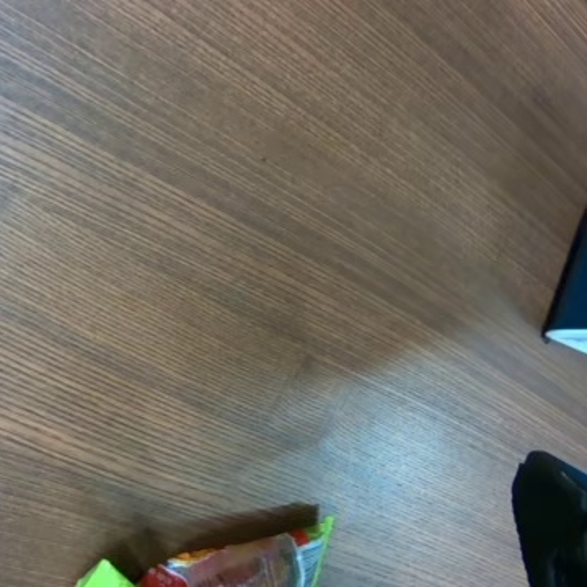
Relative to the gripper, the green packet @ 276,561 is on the right.
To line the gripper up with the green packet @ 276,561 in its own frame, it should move 1.2 cm to the right and 17.0 cm down.
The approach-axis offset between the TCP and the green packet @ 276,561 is 11.2 cm.
